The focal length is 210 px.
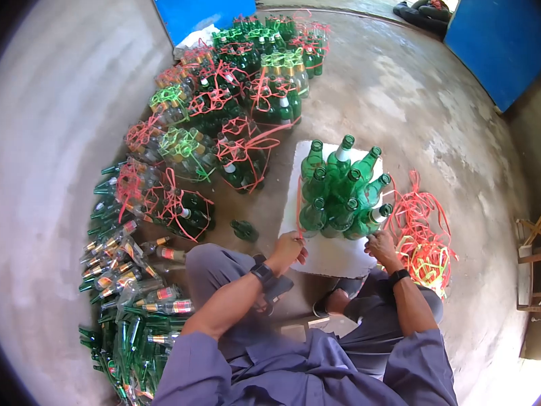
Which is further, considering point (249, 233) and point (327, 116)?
point (327, 116)

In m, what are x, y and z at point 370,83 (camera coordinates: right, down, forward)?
(0.641, -0.794, 1.094)

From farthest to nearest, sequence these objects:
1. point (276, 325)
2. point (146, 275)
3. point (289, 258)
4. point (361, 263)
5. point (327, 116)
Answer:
point (327, 116), point (146, 275), point (276, 325), point (361, 263), point (289, 258)

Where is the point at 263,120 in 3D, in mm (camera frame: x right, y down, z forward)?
(-36, -396, 948)

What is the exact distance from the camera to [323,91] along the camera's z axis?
1089 mm

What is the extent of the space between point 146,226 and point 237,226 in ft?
2.089

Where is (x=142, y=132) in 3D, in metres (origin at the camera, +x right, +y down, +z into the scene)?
(-0.640, -0.343, 0.852)

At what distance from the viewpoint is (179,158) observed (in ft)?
2.679

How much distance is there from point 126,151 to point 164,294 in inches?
35.50

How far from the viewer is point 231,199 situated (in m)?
0.951

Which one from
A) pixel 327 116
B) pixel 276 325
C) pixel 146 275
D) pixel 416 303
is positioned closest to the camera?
pixel 416 303

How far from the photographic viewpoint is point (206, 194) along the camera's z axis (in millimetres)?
966

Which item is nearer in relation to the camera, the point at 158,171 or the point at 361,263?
the point at 361,263

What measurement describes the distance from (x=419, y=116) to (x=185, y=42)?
1.726 metres

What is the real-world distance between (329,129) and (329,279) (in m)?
0.732

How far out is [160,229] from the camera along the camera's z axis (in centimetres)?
95.2

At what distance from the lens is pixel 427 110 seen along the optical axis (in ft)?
3.204

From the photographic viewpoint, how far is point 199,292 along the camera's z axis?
15.86 inches

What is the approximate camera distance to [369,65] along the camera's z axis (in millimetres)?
1126

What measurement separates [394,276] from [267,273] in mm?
291

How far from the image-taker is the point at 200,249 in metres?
0.431

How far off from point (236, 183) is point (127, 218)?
660 millimetres

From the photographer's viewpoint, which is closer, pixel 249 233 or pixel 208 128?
pixel 249 233
